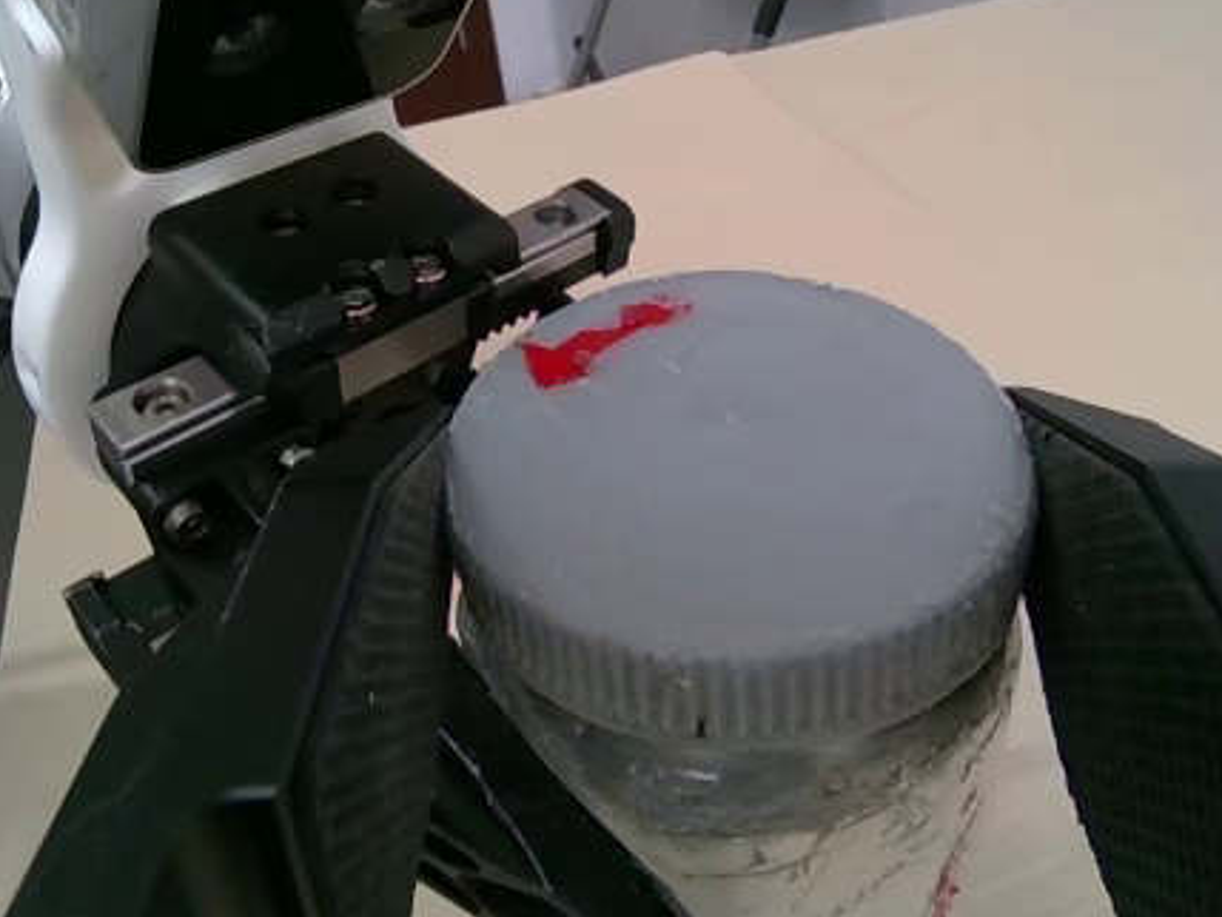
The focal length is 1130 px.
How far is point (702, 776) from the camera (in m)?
0.08
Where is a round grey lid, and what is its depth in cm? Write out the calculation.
Location: (744, 499)
Edge pixels: (451, 506), (1035, 506)
Size in pixels = 1035 − 451 = 584 px
Physical size ≈ 4.5 cm
Distance = focal length × physical size ÷ size in pixels = 1130 × 4.5 ÷ 584 = 8.7 cm
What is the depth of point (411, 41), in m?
0.13
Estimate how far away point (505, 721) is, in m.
0.11
